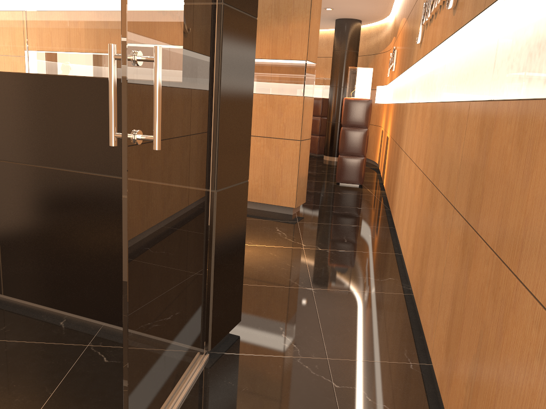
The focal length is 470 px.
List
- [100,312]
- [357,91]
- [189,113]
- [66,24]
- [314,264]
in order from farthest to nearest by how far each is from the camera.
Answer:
[357,91], [314,264], [100,312], [66,24], [189,113]

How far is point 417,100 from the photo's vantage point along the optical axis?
174 inches

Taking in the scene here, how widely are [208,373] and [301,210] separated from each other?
388 cm

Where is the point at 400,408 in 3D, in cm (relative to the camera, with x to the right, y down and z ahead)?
(61, 97, 225)

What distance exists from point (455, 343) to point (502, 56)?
1.18 meters

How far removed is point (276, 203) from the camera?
5.90 m

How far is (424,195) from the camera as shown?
3.35 metres

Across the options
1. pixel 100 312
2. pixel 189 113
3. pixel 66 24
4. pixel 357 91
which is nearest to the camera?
pixel 189 113

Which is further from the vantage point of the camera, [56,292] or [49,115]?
[56,292]

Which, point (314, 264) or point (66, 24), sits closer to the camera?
point (66, 24)

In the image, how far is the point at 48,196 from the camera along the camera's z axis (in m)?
2.76

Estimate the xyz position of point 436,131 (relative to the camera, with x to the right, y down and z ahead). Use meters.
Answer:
(1.07, -0.48, 3.08)

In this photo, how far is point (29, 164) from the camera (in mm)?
2769

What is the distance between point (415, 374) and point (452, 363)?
562 millimetres

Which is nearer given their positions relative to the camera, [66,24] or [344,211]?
[66,24]

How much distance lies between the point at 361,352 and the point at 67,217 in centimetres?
187

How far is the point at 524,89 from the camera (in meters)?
1.50

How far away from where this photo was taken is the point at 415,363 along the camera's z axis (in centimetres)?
265

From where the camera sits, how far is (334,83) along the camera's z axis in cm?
1127

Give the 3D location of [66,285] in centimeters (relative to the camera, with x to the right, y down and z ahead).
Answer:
(-124, 48, 283)

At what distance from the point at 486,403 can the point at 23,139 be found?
2661 millimetres

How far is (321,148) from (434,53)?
8876 mm

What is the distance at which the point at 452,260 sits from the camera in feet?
7.34
